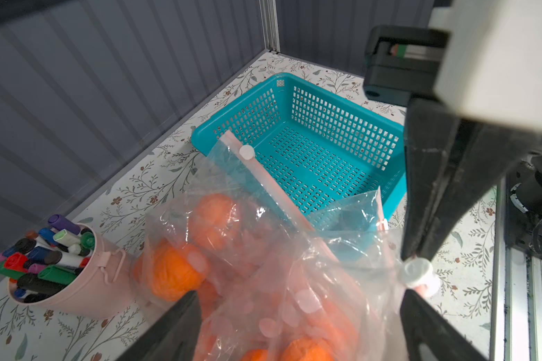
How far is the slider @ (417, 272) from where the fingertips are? 2.7 in
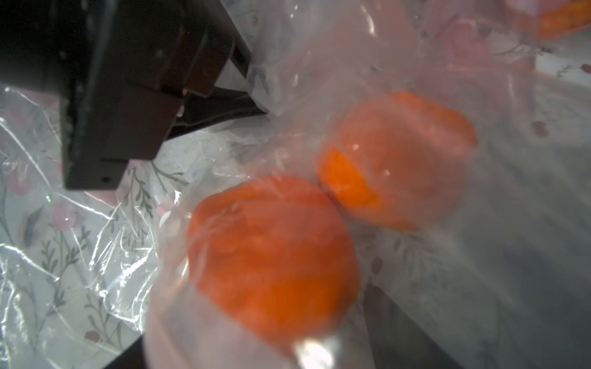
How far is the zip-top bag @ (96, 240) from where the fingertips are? 5.6 in
